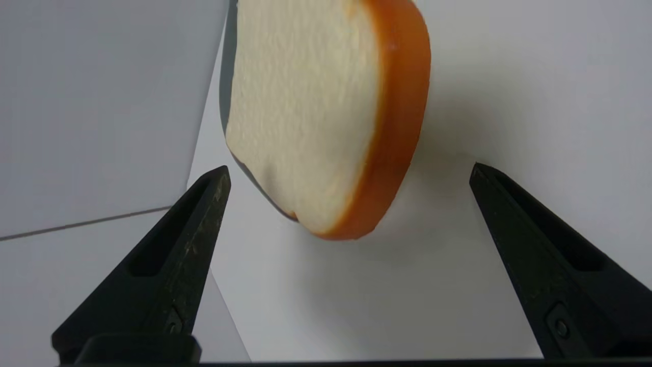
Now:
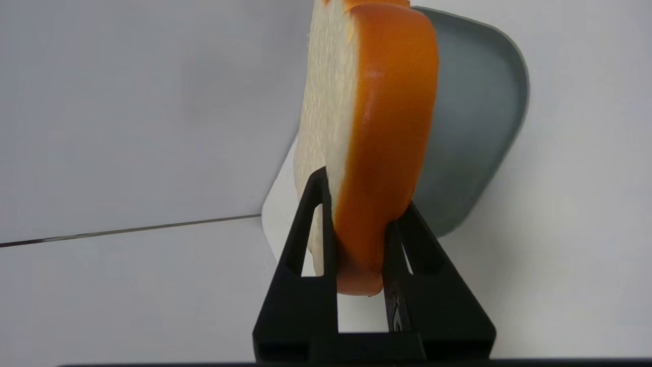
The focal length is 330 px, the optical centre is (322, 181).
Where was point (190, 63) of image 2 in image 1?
[20, 24]
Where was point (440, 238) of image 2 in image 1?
hidden
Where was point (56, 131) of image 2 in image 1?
out of view
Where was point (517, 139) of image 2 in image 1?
hidden
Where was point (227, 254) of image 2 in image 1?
hidden
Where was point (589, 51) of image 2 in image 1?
out of view
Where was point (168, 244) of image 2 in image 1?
[63, 250]
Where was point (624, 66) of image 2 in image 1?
out of view
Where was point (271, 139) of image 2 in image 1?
[172, 117]
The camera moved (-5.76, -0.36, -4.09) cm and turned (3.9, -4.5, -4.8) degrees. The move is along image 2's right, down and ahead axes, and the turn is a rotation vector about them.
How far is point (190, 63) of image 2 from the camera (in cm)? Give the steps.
Same point in image 1: (20, 24)
Lens distortion: small
Corrected for the turn = (20, 24) rotated by (-3.9, 4.5, 4.8) degrees = (84, 38)
Parallax in x = 84 - 190 = -106 px
Pixels from centre = 84 - 322 = -238 px
Depth = (focal length * move right - pixels from centre * move ahead) / parallax = (330 * (-5.76) - (-238) * (-4.09)) / (-106) = (-1900.8 - 973.42) / (-106) = -2874.22 / (-106) = 27.1 cm
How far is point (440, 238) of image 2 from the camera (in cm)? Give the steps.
Same point in image 1: hidden, so can't triangulate
Depth ~ 22.9 cm
